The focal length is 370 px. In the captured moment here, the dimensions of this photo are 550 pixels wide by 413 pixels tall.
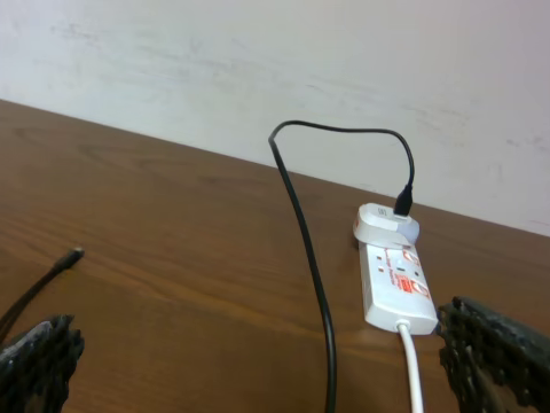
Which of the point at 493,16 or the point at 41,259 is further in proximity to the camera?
the point at 493,16

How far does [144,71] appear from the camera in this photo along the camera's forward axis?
578mm

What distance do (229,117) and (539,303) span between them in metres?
0.478

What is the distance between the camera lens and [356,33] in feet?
1.740

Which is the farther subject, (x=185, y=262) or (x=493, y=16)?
(x=493, y=16)

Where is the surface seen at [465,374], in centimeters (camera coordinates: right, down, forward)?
(4.3, 3.8, 8.8)

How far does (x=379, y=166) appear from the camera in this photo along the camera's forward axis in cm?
61.0

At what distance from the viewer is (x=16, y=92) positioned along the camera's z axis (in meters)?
0.619

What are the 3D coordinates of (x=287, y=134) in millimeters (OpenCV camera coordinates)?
(18, -115, 601)

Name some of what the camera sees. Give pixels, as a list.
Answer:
- cable (313, 275)

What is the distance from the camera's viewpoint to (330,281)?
39.8cm

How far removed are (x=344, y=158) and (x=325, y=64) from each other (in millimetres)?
149

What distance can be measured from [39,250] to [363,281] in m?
0.325

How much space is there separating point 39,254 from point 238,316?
19.7 centimetres

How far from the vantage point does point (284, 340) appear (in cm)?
31.6

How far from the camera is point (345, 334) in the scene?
0.337 meters

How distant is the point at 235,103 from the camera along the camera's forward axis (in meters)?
0.586

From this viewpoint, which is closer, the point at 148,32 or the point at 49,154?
the point at 49,154
